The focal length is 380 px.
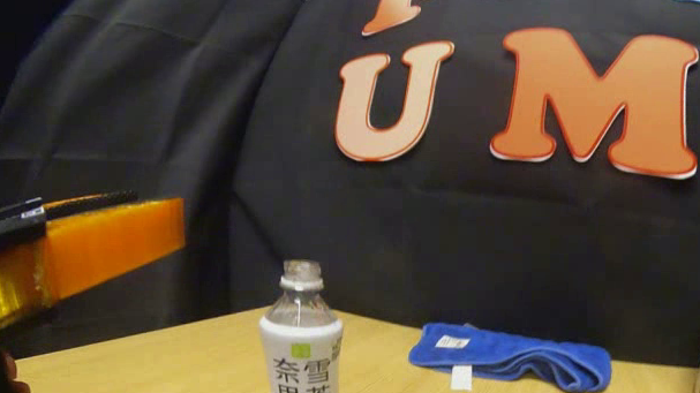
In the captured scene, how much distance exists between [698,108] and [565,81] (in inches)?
10.39

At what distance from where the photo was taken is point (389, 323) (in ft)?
2.538

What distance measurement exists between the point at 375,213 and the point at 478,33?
525mm

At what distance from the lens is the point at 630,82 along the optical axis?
518 millimetres

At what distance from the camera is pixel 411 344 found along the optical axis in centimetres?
64.6

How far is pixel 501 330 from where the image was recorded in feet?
2.040

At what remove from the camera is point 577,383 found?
1.249 feet

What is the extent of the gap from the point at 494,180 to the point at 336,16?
87.0cm

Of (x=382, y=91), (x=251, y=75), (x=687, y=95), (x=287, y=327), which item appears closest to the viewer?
(x=287, y=327)

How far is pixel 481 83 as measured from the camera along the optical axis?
0.715m

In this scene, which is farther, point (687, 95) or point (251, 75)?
point (251, 75)

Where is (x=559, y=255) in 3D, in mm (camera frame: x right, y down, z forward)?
(371, 112, 568)

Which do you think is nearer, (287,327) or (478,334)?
(287,327)

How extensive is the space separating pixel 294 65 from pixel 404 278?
857 mm

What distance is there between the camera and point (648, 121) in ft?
1.599

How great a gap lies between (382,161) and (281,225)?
36.2 centimetres

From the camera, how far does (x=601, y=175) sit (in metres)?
0.537

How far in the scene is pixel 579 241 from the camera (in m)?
0.548

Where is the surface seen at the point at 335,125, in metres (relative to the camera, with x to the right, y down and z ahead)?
(-0.050, -0.209, 0.953)

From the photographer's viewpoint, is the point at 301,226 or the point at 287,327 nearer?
the point at 287,327

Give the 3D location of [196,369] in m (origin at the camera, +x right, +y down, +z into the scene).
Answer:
(-0.278, 0.277, 0.503)

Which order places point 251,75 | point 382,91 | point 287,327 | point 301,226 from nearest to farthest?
point 287,327 → point 382,91 → point 301,226 → point 251,75

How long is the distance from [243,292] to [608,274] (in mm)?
1002
